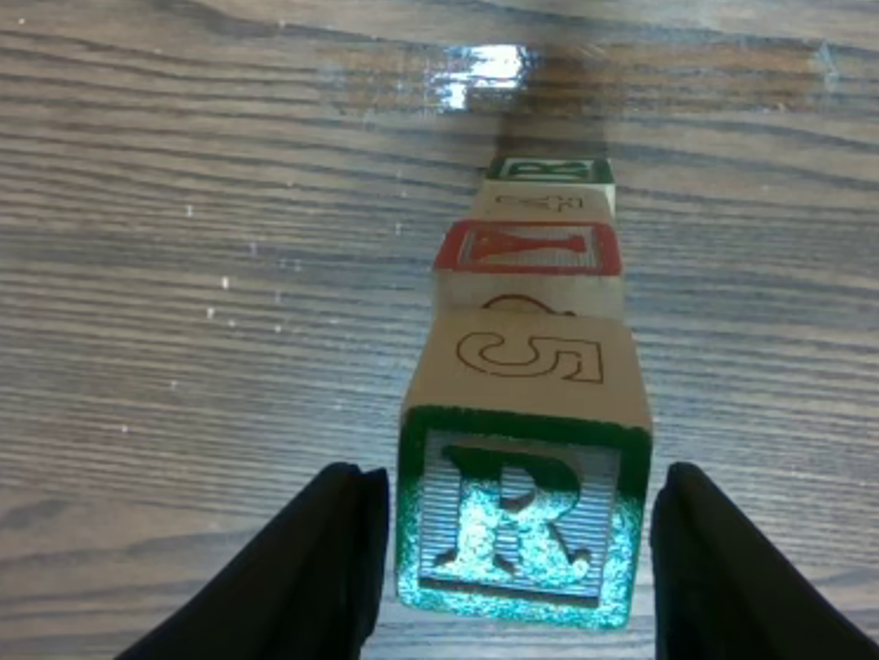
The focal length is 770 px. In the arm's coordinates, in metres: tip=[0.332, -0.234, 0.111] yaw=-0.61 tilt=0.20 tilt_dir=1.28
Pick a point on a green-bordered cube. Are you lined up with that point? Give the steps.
Green-bordered cube: pixel (524, 458)
Where the gripper would land: (486, 509)
Gap right in the picture ≈ 0.005 m
Gap up in the picture ≈ 0.010 m
Picture right, in the arm's axes = (cos(yaw), sin(yaw)) = (cos(-0.61), sin(-0.61)) = (0.820, -0.573)
Picture up, in the arm's axes = (-sin(yaw), cos(yaw)) = (0.573, 0.820)
Move = gap right × picture right + gap up × picture up = 0.005 × (0.820, -0.573) + 0.010 × (0.573, 0.820) = (0.010, 0.005) m
Target = tip + move = (0.332, -0.234) + (0.010, 0.005) = (0.342, -0.229) m
Length of the move = √(0.010² + 0.005²) = 0.011 m
Lined up (within 0.02 m)? 0.011 < 0.02, so yes
